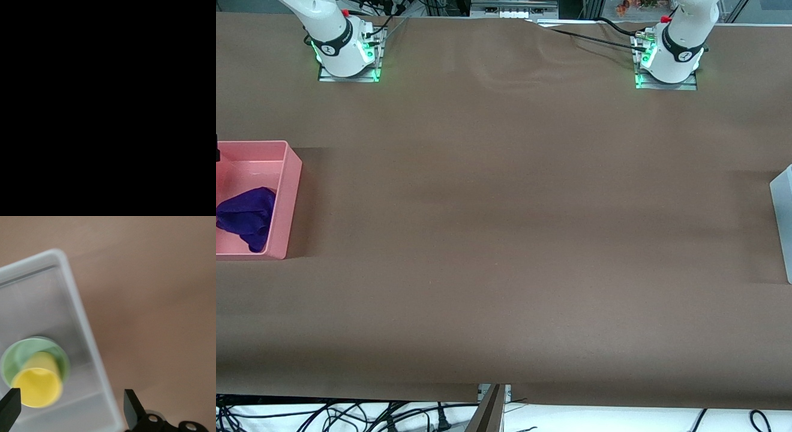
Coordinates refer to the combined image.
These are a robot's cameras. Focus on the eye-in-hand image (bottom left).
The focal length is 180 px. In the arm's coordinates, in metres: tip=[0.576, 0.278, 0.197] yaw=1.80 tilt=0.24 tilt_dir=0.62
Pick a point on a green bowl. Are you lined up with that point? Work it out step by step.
Green bowl: at (13, 357)
Going straight down, the gripper lands at: (69, 326)
Offset right in the picture ≈ -0.117 m
Offset up in the picture ≈ -0.059 m
Picture right, in the arm's axes = (cos(yaw), sin(yaw)) = (cos(1.80), sin(1.80)) = (-0.227, 0.974)
Picture up, in the arm's axes = (-sin(yaw), cos(yaw)) = (-0.974, -0.227)
Move = offset right * picture right + offset up * picture up = -0.117 * (-0.227, 0.974) + (-0.059) * (-0.974, -0.227) = (0.084, -0.101) m
Target = tip + move = (0.576, 0.278) + (0.084, -0.101) = (0.660, 0.177) m
Length of the move = sqrt(0.084^2 + (-0.101)^2) = 0.131 m
Lined up (within 0.02 m)? 0.131 >= 0.02, so no
